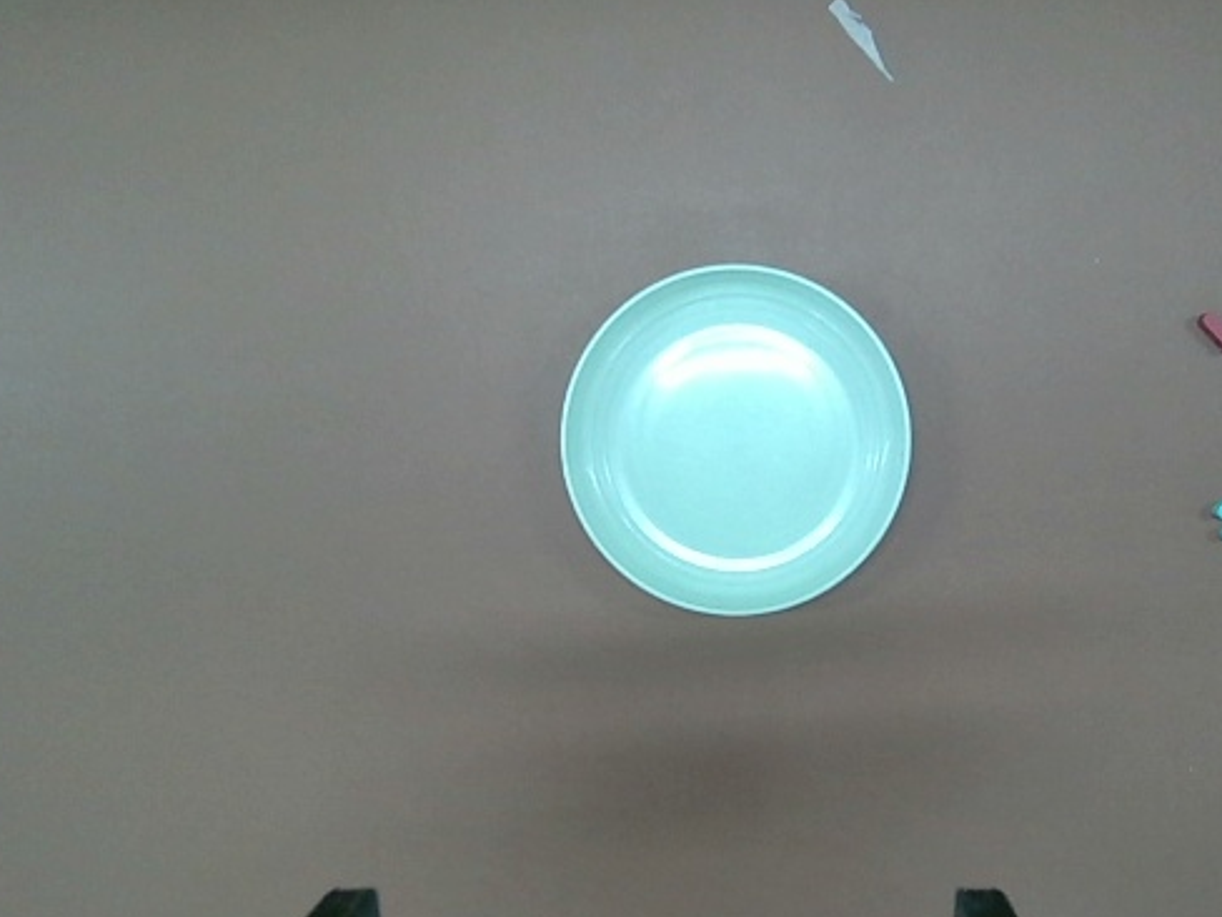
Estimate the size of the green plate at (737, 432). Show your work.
True size ≈ 19.6 cm
Edge pixels: (736, 266), (736, 615)
Apparent size = 615 - 266 = 349 px
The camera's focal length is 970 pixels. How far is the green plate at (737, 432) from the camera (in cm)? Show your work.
Depth = focal length · true size / apparent size = 970 · 19.6 / 349 = 54.5 cm
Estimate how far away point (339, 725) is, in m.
0.597
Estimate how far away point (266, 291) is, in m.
0.566
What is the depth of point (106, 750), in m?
0.603
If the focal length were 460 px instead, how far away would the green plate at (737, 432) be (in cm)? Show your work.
Depth = focal length · true size / apparent size = 460 · 19.6 / 349 = 25.8 cm
